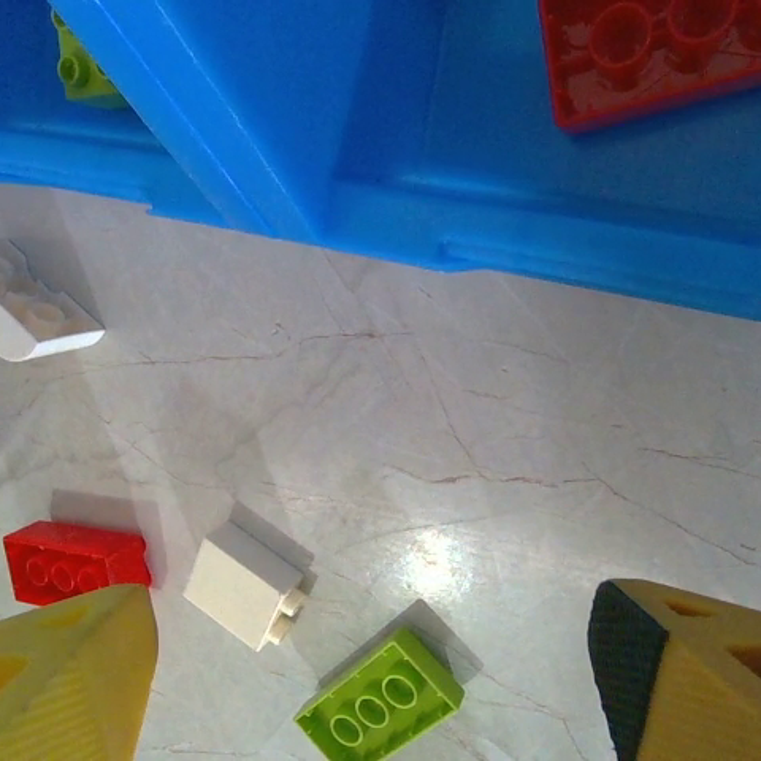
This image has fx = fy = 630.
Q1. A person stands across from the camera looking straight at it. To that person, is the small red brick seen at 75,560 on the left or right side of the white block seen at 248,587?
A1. right

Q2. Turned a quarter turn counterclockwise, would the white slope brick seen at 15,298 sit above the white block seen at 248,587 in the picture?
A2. no

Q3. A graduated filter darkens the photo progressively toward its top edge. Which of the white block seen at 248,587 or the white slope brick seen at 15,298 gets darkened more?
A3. the white slope brick

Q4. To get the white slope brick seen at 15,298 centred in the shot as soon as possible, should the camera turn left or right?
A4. left

